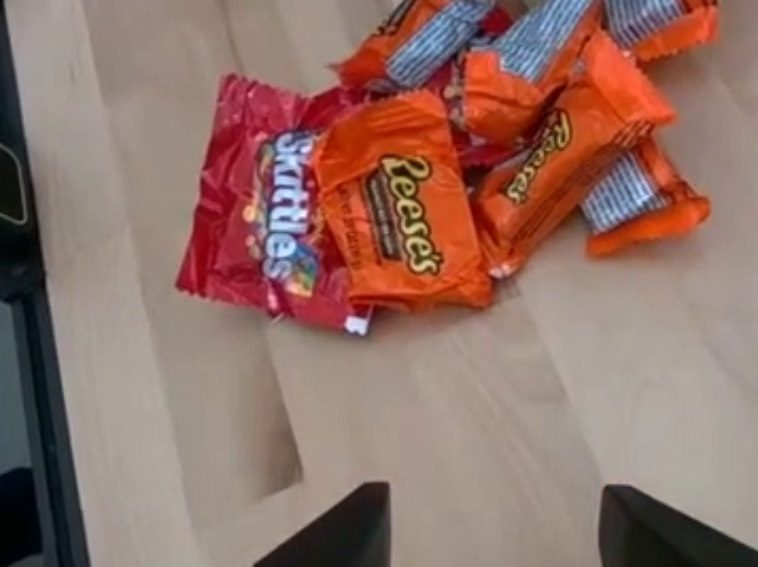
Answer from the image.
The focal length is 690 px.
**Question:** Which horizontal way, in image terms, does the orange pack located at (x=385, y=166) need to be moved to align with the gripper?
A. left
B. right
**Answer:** B

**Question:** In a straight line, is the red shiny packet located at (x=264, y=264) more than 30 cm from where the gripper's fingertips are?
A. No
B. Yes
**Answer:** A

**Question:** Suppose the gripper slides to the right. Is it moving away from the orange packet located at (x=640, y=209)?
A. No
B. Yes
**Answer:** A

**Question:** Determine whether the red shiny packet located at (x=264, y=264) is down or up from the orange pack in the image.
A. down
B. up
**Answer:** A

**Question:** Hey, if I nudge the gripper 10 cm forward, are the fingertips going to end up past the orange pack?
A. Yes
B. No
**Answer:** B

